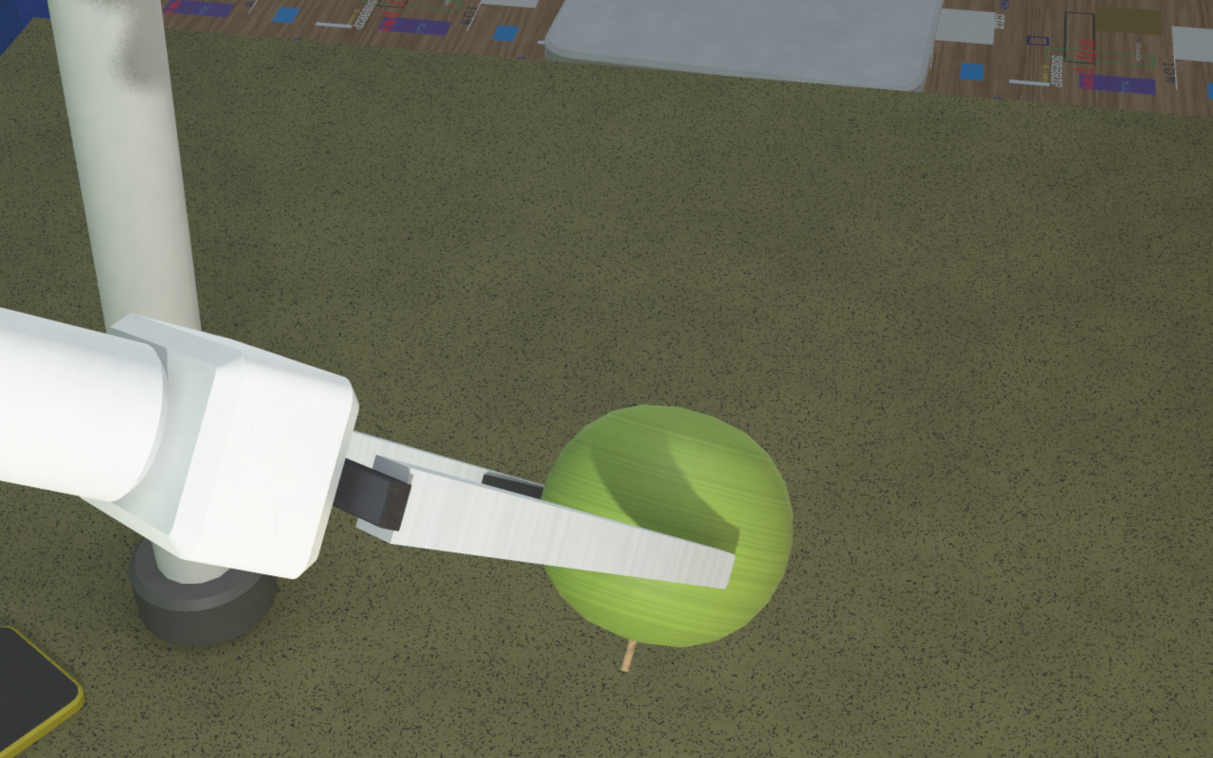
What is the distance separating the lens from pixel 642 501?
52.6cm

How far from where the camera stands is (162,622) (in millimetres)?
957

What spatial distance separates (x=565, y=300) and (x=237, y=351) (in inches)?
29.58

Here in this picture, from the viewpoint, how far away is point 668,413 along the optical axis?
1.798 feet

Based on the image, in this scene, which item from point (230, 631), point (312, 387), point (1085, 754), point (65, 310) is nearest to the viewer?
point (312, 387)

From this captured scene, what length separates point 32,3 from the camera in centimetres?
238.8

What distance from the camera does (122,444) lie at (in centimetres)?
44.1

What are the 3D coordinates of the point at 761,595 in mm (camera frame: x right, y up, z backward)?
(46, -64, -545)

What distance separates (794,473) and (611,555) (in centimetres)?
58.1

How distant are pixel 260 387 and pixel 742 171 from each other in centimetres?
88.6

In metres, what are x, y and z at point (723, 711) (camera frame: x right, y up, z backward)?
(0.059, -0.167, -0.929)

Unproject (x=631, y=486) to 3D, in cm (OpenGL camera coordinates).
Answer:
(0.7, -3.1, -52.8)

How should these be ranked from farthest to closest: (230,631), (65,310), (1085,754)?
(65,310), (230,631), (1085,754)

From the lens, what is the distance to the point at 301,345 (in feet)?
3.792

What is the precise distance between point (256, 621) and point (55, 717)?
0.365ft

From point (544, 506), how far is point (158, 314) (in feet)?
1.331

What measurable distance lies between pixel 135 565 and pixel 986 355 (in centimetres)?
51.9

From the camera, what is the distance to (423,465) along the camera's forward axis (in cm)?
55.9

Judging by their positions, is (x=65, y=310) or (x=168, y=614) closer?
(x=168, y=614)

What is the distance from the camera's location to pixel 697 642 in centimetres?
54.9

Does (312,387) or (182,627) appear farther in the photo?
(182,627)

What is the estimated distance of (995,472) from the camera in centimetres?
105.6
